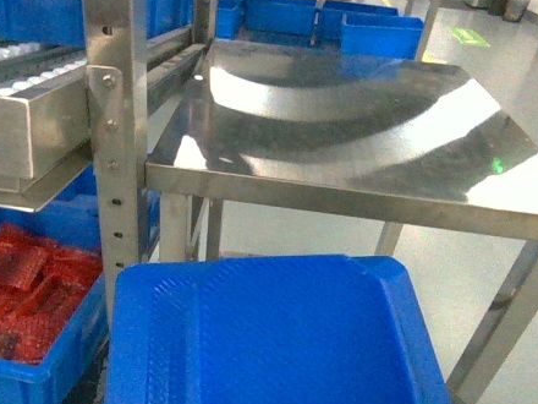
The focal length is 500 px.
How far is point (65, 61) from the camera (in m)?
0.847
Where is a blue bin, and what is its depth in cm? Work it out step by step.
Pixel: (276, 391)
Endpoints: (106, 388), (444, 388)
Apparent size = 444 - 106 = 338 px
Actual size ≈ 4.5 cm
Distance from the camera = focal length × actual size / apparent size = 500 × 4.5 / 338 = 6.7 cm
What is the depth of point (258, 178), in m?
0.593
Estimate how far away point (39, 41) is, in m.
0.859
